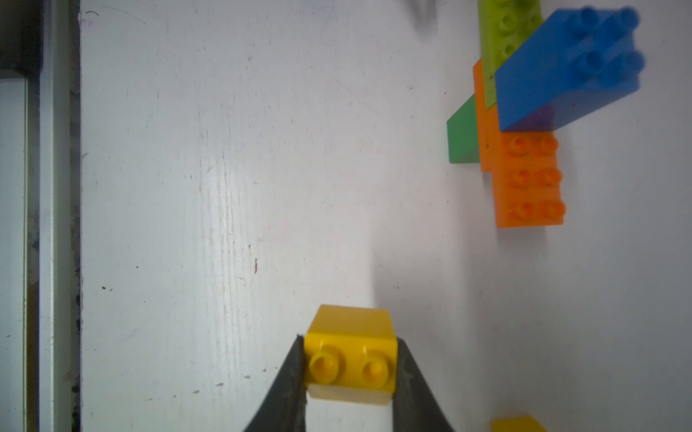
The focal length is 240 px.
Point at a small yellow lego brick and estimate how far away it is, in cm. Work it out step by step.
Pixel: (349, 345)
Opposite edges: (304, 350), (397, 357)
Size in the image = sqrt((397 - 304)^2 + (357 - 350)^2) = 93 px
True size: about 3.1 cm
Depth = focal length * true size / size in the image = 240 * 3.1 / 93 = 8.0 cm
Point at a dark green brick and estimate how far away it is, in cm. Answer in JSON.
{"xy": [462, 126], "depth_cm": 17.2}
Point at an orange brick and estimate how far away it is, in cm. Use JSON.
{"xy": [517, 155], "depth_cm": 13.0}
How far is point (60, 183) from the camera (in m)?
0.169
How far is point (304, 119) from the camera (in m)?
0.185
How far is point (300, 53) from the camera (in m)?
0.189
